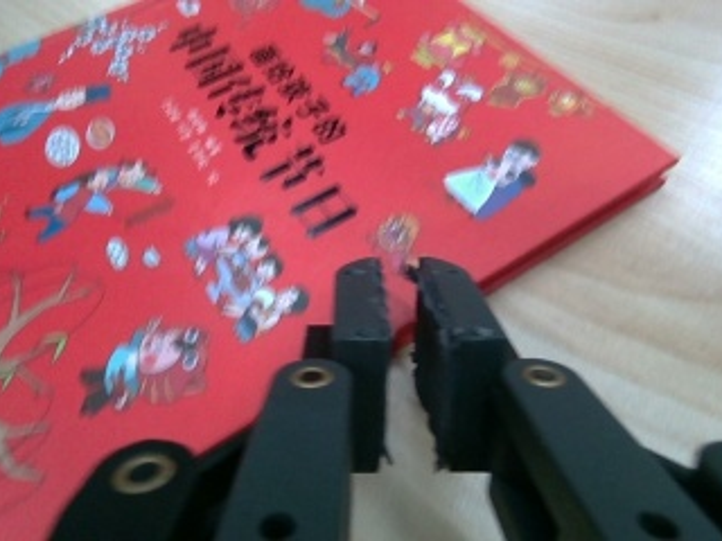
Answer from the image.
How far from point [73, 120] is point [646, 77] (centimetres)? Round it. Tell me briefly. The estimated distance from point [73, 120] to point [646, 77] is 19 centimetres.
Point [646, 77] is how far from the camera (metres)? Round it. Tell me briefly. In this image, the depth of point [646, 77] is roughly 0.17 metres.
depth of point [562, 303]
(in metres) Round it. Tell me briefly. Point [562, 303] appears at a camera distance of 0.13 metres.
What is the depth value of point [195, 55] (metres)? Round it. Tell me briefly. From the lens, point [195, 55] is about 0.17 metres away.
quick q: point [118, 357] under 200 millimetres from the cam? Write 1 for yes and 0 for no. 1
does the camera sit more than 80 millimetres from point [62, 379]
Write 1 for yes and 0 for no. 1
